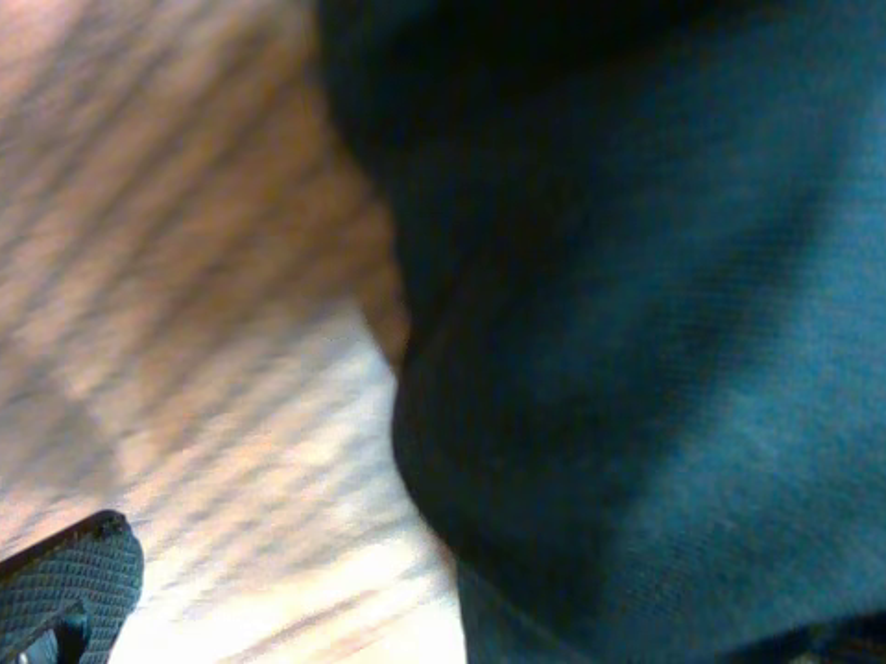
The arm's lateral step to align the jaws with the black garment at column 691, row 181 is 0.030 meters to the right.
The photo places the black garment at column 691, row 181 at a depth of 0.065 meters.
